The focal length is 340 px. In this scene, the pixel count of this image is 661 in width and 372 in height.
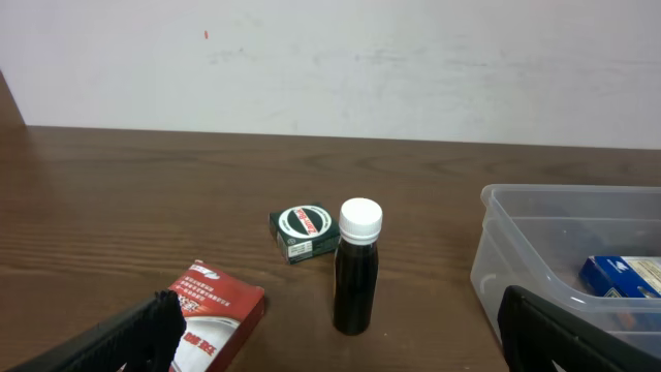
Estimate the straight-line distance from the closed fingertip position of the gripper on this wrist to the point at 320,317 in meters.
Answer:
0.210

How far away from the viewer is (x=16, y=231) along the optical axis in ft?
1.195

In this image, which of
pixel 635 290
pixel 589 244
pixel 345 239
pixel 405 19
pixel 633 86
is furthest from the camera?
pixel 633 86

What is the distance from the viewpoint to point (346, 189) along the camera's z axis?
1.536 feet

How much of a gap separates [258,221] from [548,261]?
0.311 metres

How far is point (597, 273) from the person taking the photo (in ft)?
0.985

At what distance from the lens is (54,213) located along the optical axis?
0.395 meters

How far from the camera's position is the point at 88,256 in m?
0.337

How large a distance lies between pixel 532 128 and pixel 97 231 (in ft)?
2.261

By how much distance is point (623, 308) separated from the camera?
0.181 metres

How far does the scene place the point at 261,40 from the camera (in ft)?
1.756

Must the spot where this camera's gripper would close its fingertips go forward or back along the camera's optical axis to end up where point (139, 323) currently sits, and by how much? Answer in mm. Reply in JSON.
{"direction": "back", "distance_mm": 19}

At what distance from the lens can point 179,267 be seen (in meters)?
0.331

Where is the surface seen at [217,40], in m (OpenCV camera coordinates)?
(-0.186, -0.234, 0.536)

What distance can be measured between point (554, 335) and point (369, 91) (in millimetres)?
541

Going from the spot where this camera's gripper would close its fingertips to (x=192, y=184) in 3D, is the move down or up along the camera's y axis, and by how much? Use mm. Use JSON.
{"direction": "up", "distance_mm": 37}

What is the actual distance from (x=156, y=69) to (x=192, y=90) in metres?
0.064

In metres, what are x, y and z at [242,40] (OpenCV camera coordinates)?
(-0.145, -0.234, 0.535)

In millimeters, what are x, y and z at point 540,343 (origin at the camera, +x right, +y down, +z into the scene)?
(48, 36, 77)

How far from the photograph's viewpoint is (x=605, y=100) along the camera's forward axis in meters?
0.579

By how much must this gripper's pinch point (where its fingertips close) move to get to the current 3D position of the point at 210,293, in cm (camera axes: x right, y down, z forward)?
(-9.5, 5.0, 16.5)

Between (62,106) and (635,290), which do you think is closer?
(635,290)

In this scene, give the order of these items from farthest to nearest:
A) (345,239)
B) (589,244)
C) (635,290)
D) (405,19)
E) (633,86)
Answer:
1. (633,86)
2. (405,19)
3. (589,244)
4. (635,290)
5. (345,239)

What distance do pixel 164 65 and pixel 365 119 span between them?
13.85 inches

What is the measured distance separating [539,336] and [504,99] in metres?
0.592

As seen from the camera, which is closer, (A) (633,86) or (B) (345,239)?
(B) (345,239)

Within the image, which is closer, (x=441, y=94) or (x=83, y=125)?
(x=441, y=94)
